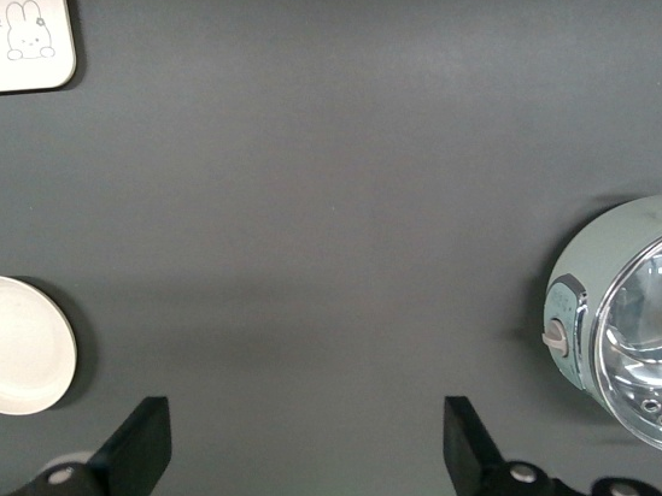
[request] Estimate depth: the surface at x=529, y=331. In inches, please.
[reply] 22.7
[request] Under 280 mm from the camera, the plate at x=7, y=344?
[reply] Nope
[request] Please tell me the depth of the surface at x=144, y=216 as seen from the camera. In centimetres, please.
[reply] 58.1
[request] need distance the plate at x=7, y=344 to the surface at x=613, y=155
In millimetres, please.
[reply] 808
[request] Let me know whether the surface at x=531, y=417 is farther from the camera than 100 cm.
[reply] Nope
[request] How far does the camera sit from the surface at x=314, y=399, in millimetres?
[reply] 621
